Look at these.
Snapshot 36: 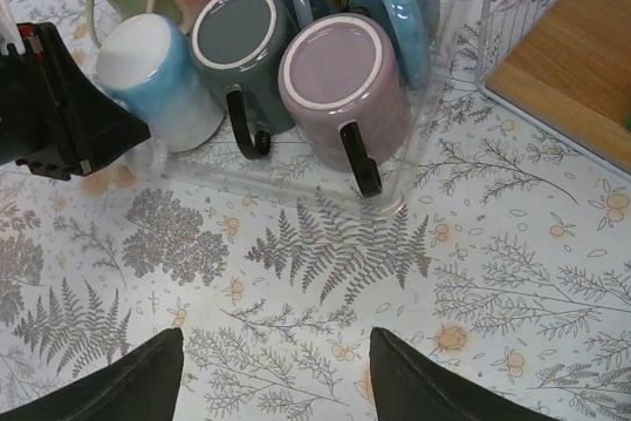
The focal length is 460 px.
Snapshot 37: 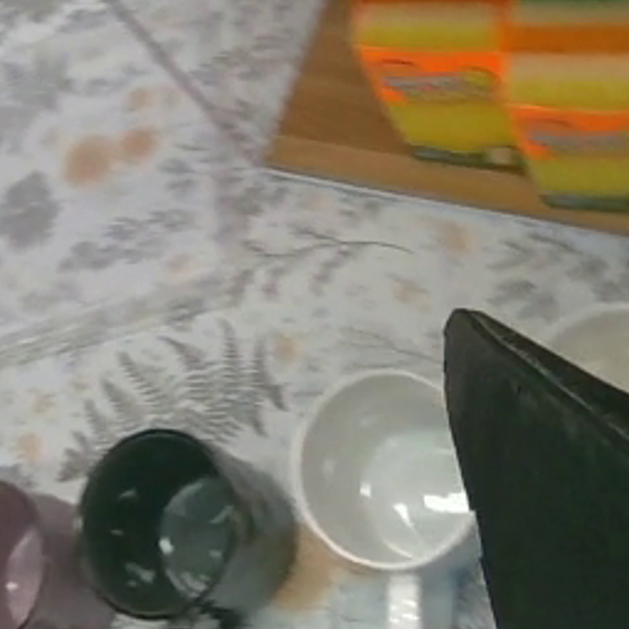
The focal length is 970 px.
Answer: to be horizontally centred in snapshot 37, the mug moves right.
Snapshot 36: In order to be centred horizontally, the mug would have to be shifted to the right.
